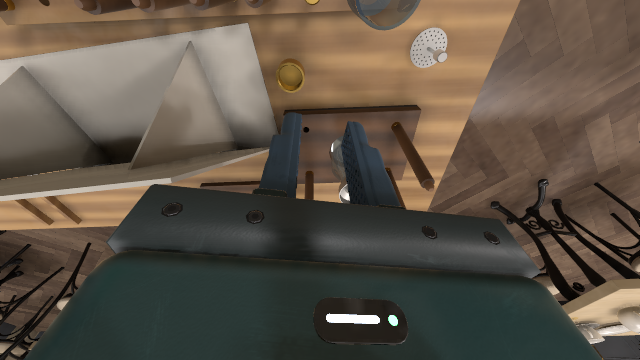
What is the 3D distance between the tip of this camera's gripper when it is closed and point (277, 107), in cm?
25.2

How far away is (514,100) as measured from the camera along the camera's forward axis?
1.12m

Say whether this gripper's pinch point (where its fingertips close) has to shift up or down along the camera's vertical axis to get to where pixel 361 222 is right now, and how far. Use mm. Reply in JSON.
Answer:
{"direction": "down", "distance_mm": 45}

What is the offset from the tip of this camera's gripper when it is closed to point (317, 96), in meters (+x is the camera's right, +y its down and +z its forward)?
(-0.006, -0.102, 0.214)

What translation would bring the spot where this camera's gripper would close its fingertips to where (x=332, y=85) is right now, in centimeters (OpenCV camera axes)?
(1.8, -11.5, 20.3)

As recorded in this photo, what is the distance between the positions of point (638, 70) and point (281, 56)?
1718mm

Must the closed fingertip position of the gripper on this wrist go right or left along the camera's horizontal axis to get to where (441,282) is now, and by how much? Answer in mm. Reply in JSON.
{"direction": "right", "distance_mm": 28}

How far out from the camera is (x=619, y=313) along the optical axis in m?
0.99

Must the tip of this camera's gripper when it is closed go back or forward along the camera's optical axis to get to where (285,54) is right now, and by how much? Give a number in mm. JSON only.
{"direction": "forward", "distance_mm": 173}

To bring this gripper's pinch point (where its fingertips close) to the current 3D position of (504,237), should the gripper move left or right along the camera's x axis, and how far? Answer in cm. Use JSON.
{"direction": "right", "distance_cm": 5.6}

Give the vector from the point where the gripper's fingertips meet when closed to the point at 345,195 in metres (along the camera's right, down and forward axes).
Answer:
(0.038, 0.057, 0.198)

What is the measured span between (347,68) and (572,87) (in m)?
1.42

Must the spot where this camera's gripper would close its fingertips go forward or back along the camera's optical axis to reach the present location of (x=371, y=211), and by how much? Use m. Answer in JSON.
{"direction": "back", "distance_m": 0.080}

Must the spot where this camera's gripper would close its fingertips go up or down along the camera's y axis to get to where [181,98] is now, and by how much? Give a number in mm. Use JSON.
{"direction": "up", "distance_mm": 66}

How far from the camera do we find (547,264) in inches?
50.20

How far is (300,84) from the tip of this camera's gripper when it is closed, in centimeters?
19.1

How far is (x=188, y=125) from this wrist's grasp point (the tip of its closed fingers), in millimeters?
214

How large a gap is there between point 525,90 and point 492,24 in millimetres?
1120

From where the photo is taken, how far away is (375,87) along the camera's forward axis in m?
0.36

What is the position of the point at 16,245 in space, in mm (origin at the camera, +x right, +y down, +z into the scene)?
(-2534, 547, 1876)
